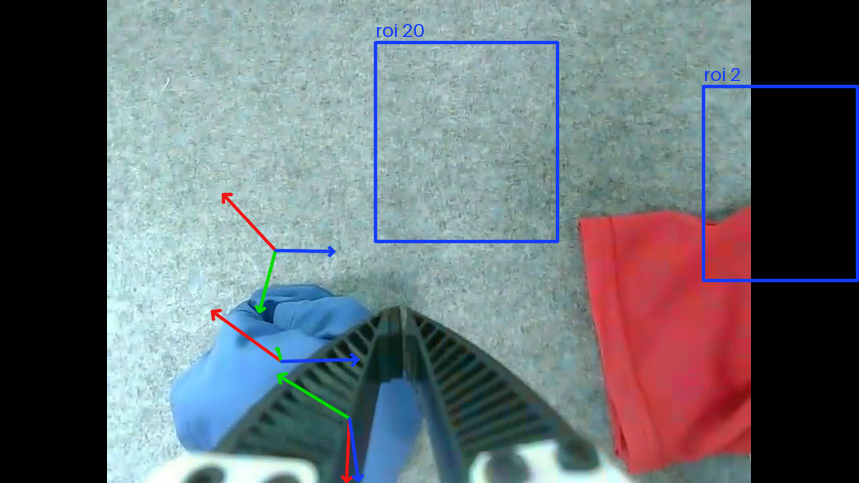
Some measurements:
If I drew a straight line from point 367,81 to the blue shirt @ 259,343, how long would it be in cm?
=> 19.5 cm.
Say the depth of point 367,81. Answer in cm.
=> 32.8 cm.
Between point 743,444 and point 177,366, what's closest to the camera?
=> Point 743,444.
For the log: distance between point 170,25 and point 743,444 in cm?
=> 48.6 cm.
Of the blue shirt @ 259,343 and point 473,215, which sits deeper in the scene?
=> Point 473,215.
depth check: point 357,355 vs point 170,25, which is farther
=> Point 170,25.
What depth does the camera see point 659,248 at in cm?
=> 27.1 cm.
